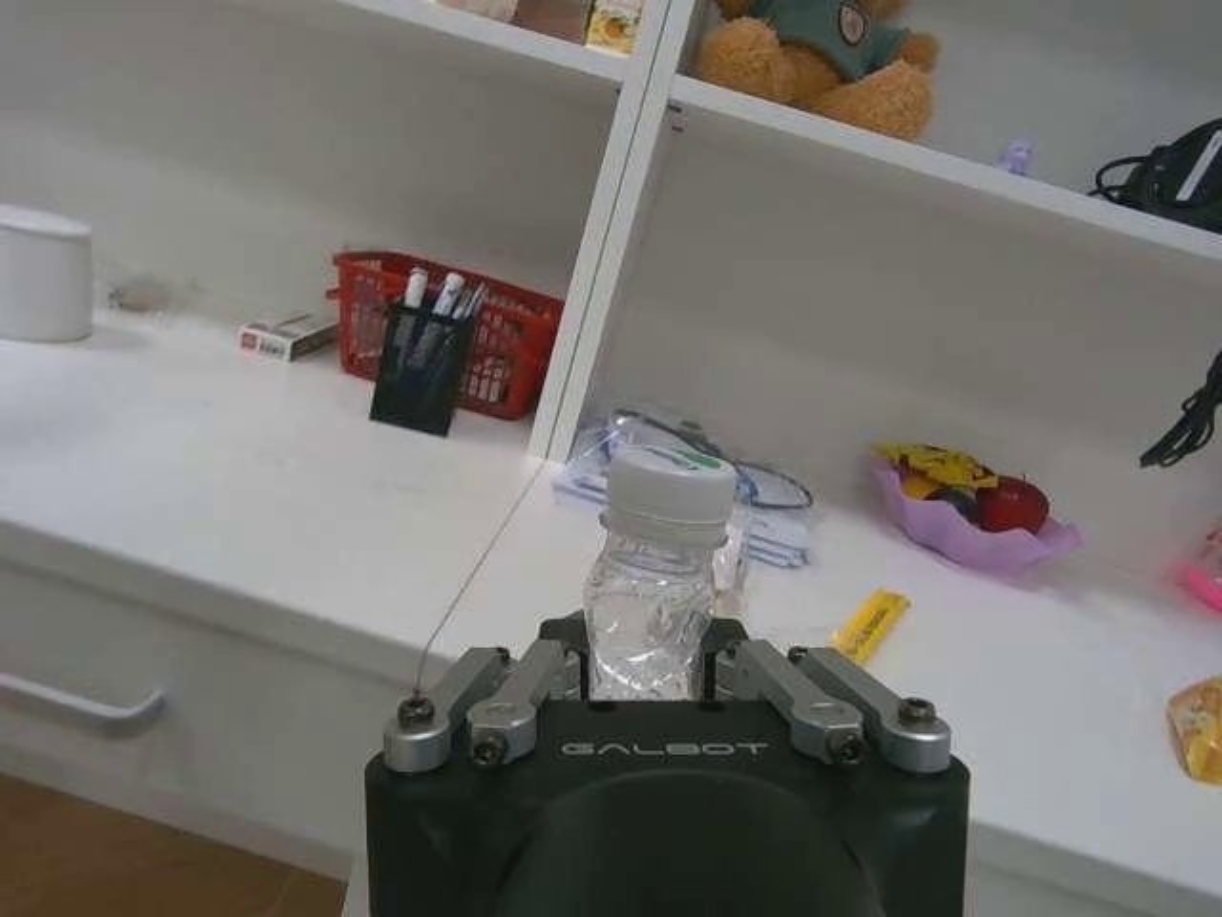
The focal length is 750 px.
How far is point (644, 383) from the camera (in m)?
0.920
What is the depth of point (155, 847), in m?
1.006
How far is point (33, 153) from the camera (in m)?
0.915
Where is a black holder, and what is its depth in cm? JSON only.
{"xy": [426, 344], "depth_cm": 65.4}
